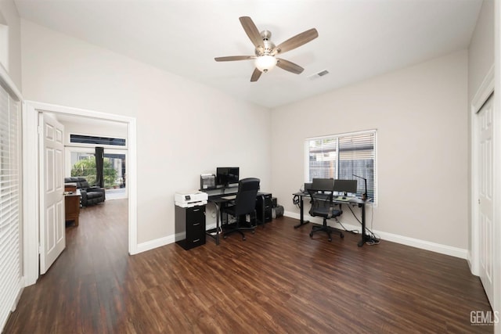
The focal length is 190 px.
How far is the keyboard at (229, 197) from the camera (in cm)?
392.0
